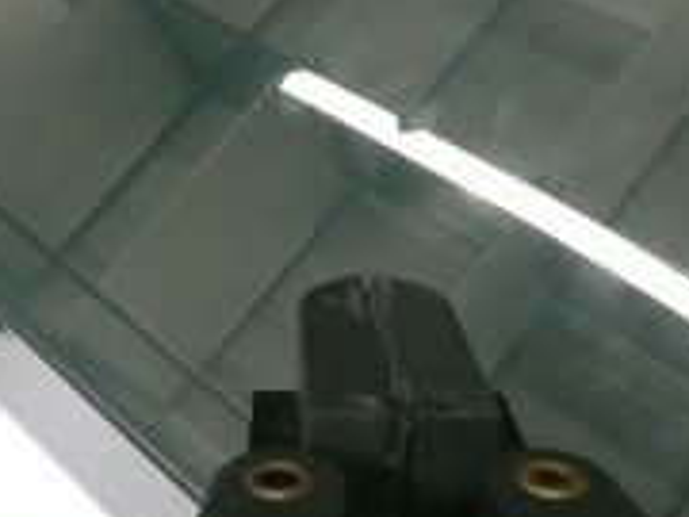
Input: Could you tell me how far apart the lid @ (x=484, y=128) and the spot at (x=262, y=484) really are? No need to be exact. Use a full sentence.
Output: The estimated distance from the spot at (x=262, y=484) to the lid @ (x=484, y=128) is 5 inches.
Input: Which is the more faraway one, the lid @ (x=484, y=128) or the spot at (x=461, y=388)? Use a full sentence.
Output: In terms of distance to the camera, between the lid @ (x=484, y=128) and the spot at (x=461, y=388) the larger belongs to the lid @ (x=484, y=128).
Input: The spot at (x=530, y=465) is how far from the camera? No need to be exact. Tell me briefly.
Output: The spot at (x=530, y=465) sits 3 inches from the camera.
Input: Depth comparison between the spot at (x=361, y=515) and the spot at (x=55, y=515): which is farther? Use a full sentence.
Output: Checking the spot at (x=361, y=515) against the spot at (x=55, y=515), the farther from the camera turns out to be the spot at (x=55, y=515).
